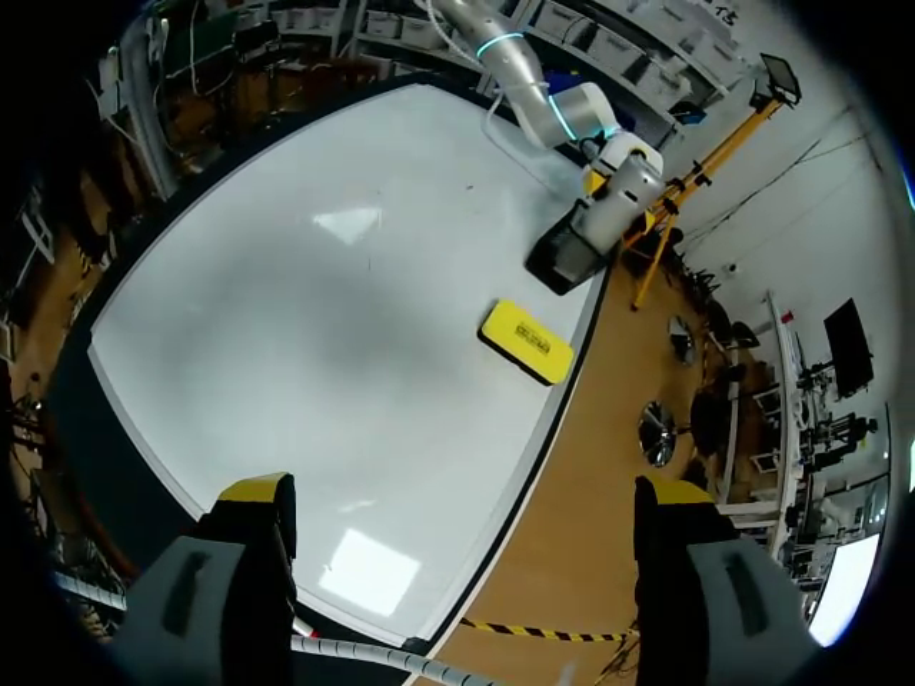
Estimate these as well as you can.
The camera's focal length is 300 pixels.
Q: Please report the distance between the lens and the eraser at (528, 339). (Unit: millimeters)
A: 328 millimeters
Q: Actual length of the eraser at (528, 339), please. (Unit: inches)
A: 4.4 inches
